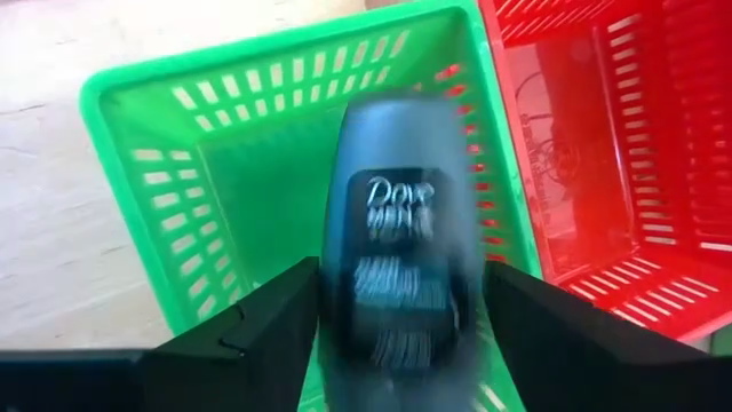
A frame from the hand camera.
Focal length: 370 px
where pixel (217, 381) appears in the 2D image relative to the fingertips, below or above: Below.
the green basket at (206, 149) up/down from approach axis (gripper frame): 2.8 cm up.
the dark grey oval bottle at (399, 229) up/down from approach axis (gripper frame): 2.0 cm up.
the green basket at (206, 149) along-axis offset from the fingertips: 5.0 cm.
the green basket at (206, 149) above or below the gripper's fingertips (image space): Above.
